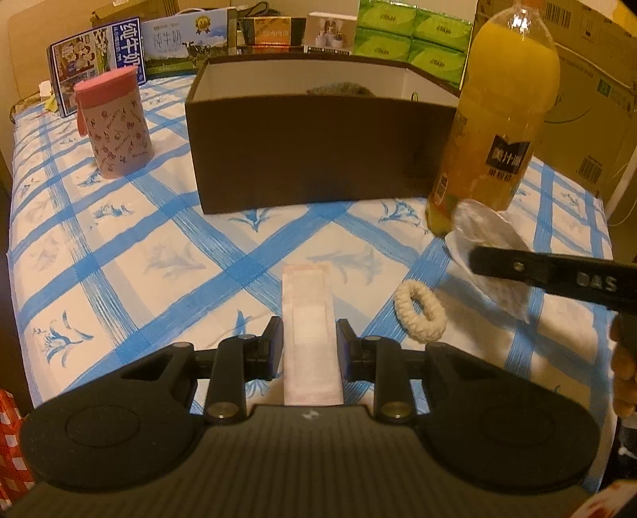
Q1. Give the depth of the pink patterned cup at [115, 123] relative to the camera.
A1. 0.281m or so.

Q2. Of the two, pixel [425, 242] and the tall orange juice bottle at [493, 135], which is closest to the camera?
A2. The tall orange juice bottle at [493, 135], it seems.

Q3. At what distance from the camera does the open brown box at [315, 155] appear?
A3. Roughly 0.260m.

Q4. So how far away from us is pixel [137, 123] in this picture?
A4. Its depth is about 0.309m.

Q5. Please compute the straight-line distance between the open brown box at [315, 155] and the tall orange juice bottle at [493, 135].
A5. 0.160m

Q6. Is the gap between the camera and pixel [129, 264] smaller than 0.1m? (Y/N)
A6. N

